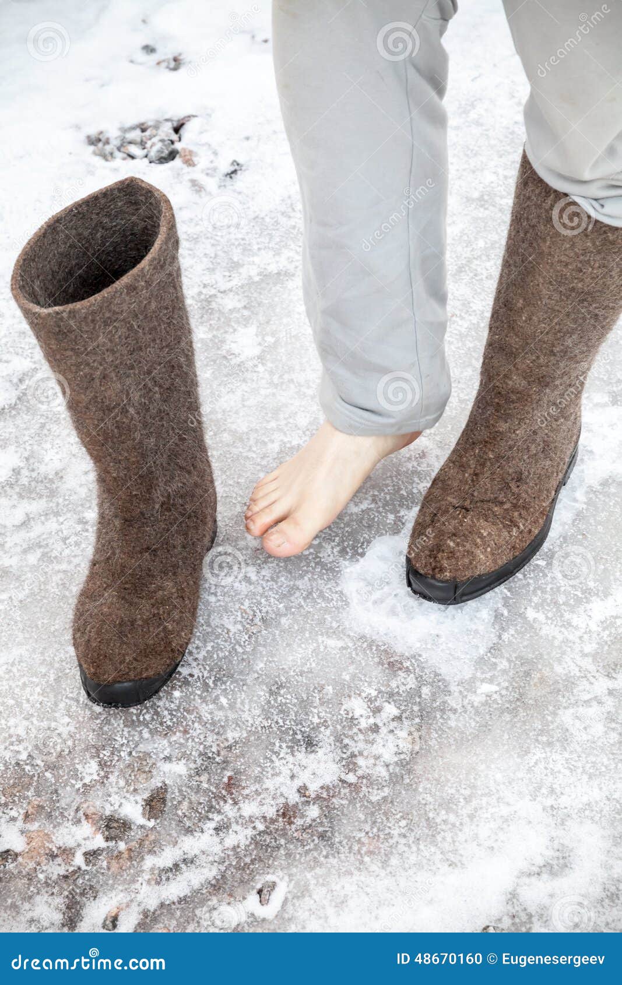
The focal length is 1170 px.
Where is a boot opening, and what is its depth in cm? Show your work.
Pixel: (92, 245)
Edge pixels: (25, 296), (157, 195)
Span in the image = sqrt((157 - 25)**2 + (296 - 195)**2) = 166 px
Actual span ~ 11.6 cm
Distance = focal length * actual span / span in the image = 1170 * 11.6 / 166 = 81.8 cm
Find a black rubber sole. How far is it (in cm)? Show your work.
Pixel: (129, 688)
Edge pixels: (105, 707), (216, 524)
Span in the image = sqrt((216 - 105)**2 + (707 - 524)**2) = 214 px
Actual span ~ 16.5 cm
Distance = focal length * actual span / span in the image = 1170 * 16.5 / 214 = 90.2 cm
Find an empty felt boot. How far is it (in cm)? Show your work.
Pixel: (126, 426)
Edge pixels: (102, 190), (150, 695)
Span in the image = sqrt((150 - 102)**2 + (695 - 190)**2) = 507 px
Actual span ~ 36.1 cm
Distance = focal length * actual span / span in the image = 1170 * 36.1 / 507 = 83.3 cm
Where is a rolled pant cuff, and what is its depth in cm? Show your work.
Pixel: (373, 421)
Edge pixels: (326, 416), (433, 426)
Span in the image = sqrt((433 - 326)**2 + (426 - 416)**2) = 107 px
Actual span ~ 8.6 cm
Distance = focal length * actual span / span in the image = 1170 * 8.6 / 107 = 94.0 cm
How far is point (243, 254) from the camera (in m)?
1.255
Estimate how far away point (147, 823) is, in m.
0.857
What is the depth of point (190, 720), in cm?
90.6
